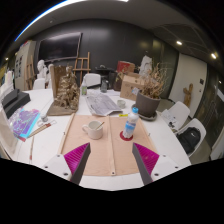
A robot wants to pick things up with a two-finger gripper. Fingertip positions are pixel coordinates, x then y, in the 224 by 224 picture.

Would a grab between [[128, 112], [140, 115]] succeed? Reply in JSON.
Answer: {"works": true}

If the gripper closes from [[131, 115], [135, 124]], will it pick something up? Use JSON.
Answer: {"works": false, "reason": "misses"}

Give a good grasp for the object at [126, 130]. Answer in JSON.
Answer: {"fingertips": [[128, 111], [140, 117]]}

